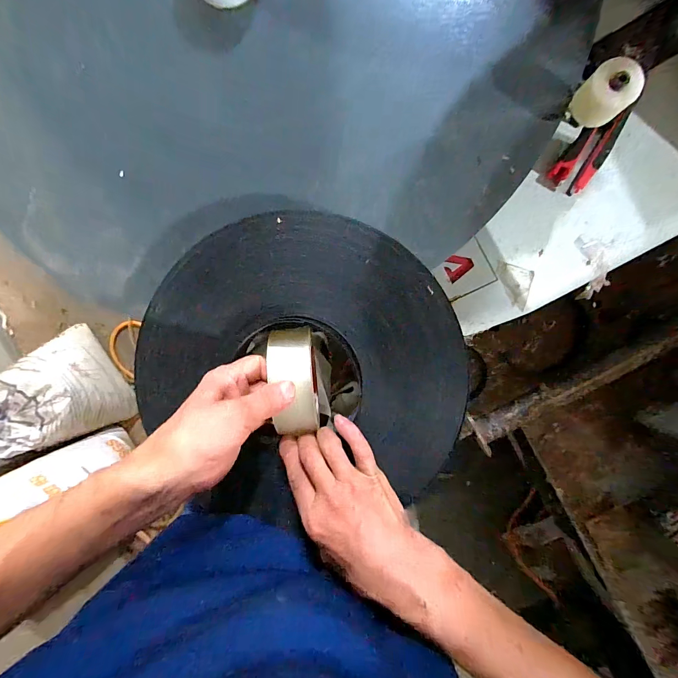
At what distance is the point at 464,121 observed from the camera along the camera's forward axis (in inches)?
13.42

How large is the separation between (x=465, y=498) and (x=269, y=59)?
1.548 meters

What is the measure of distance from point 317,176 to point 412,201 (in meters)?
0.103

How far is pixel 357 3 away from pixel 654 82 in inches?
12.84

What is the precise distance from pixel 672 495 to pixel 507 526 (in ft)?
2.694

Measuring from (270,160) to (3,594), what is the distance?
1.355 feet

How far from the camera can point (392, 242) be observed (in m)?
0.319

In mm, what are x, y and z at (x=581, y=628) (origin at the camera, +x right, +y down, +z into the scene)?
(771, 921, 1077)

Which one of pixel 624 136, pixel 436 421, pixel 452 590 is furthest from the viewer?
pixel 624 136

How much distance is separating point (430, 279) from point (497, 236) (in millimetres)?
131

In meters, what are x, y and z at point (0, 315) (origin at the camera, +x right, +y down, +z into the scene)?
(-1.397, -0.099, 1.399)

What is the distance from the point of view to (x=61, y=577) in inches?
9.62

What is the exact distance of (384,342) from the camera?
33.5 centimetres

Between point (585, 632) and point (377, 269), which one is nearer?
point (377, 269)

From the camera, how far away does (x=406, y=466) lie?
0.328 m

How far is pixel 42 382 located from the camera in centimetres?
113.0

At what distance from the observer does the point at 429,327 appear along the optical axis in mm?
328

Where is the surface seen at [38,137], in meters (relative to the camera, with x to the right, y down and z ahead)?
(-0.330, -0.221, 0.372)

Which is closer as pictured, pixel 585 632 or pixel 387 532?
pixel 387 532

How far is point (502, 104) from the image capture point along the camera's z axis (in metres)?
0.335

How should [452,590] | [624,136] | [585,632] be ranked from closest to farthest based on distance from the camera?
[452,590], [624,136], [585,632]

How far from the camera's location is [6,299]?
1.407 m

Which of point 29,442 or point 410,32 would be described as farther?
point 29,442
